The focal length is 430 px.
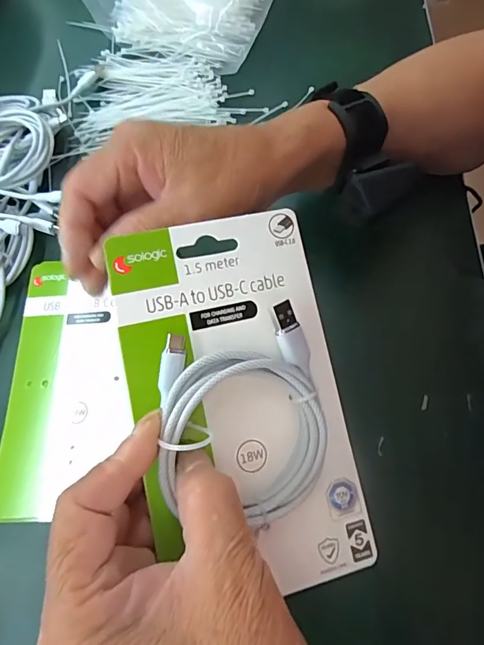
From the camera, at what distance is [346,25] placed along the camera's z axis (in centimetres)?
43.1

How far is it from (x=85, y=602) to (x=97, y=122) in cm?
36.7

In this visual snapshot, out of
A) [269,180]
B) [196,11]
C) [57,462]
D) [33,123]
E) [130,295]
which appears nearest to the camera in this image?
[130,295]

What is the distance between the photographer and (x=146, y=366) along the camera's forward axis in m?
0.213

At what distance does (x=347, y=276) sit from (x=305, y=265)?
6.28 inches

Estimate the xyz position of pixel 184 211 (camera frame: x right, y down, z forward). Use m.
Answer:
(-0.031, -0.061, 0.228)

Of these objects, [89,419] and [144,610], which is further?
[89,419]

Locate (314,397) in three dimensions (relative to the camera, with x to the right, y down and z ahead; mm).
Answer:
(35, 34, 215)

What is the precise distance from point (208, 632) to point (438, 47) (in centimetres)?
37.8

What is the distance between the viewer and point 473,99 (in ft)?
0.983

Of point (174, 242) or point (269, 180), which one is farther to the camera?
point (269, 180)

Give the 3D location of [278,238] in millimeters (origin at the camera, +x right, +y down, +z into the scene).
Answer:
(20, -46, 226)

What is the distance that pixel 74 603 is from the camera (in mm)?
157

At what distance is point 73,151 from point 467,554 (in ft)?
1.400

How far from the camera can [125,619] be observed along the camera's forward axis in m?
0.161

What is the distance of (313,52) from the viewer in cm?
44.9

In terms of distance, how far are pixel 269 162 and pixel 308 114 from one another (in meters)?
0.049

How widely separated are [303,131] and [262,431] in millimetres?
173

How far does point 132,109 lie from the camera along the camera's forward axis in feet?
1.265

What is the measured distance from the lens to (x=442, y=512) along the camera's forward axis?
0.974 ft

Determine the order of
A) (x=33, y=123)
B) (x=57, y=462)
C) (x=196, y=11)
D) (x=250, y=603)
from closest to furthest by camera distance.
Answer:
(x=250, y=603), (x=57, y=462), (x=33, y=123), (x=196, y=11)

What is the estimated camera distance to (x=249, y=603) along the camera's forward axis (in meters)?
0.162
